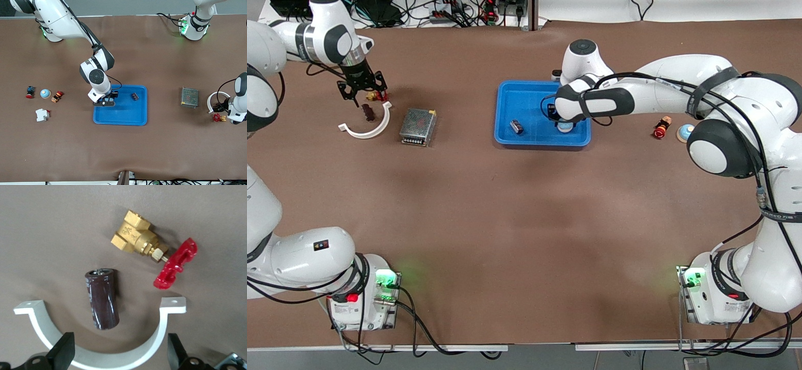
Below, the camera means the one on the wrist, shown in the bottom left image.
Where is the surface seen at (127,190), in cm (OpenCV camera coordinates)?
(0.4, -8.3, 17.3)

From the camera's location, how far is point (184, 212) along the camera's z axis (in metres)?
0.167

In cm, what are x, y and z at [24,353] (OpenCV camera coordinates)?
(-14.8, 11.3, 27.6)

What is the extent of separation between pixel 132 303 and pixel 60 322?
104 millimetres

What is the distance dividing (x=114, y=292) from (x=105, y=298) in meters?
0.015

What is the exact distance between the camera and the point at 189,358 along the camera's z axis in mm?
110

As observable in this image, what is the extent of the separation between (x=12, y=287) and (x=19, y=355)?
11.3cm

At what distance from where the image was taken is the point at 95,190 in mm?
179

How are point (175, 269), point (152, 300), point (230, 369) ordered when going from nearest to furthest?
point (230, 369) → point (175, 269) → point (152, 300)

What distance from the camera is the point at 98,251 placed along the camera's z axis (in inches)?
7.86

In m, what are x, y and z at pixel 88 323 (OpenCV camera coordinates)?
(-0.045, 0.059, 0.234)

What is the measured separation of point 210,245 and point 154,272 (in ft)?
0.203

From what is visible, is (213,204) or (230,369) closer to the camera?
(230,369)

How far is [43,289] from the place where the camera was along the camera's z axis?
0.232 metres

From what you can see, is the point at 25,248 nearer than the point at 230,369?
No

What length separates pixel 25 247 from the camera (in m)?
0.217

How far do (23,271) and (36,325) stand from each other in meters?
0.067

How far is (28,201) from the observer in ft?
0.650

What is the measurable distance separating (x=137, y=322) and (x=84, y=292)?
0.073 meters

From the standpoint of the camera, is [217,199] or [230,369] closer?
[230,369]

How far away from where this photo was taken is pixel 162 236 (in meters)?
0.179

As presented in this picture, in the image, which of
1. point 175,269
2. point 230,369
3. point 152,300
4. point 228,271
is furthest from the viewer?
point 152,300

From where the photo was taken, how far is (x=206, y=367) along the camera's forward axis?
4.21 inches
